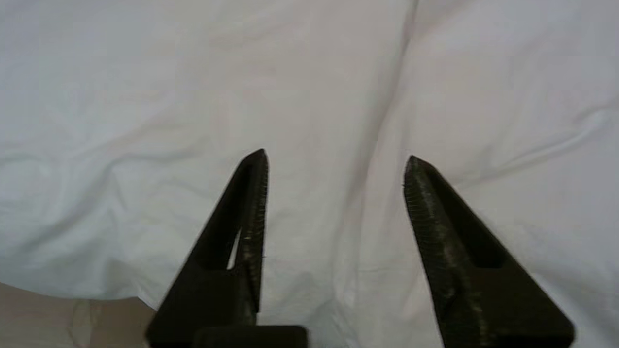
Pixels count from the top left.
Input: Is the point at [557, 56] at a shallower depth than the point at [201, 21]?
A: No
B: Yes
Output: B: Yes
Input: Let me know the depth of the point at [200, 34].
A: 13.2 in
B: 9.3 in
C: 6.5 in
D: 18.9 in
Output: D: 18.9 in
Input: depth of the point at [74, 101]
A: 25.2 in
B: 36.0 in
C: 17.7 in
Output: C: 17.7 in
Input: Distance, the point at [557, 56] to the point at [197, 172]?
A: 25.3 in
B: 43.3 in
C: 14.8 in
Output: C: 14.8 in
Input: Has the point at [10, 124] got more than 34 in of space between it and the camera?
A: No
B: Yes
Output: A: No
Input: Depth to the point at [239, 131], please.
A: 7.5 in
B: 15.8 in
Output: B: 15.8 in
